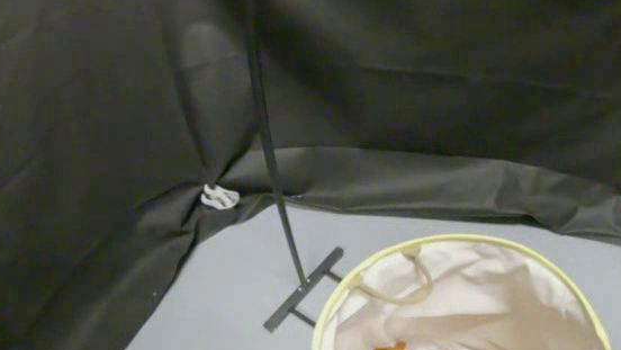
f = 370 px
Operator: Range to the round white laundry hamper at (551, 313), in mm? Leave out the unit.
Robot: 380
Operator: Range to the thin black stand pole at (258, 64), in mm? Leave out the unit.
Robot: 466
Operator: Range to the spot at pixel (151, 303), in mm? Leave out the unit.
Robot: 1066
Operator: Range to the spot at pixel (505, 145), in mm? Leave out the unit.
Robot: 846
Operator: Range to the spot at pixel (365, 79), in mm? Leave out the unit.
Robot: 850
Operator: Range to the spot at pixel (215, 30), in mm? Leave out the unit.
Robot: 866
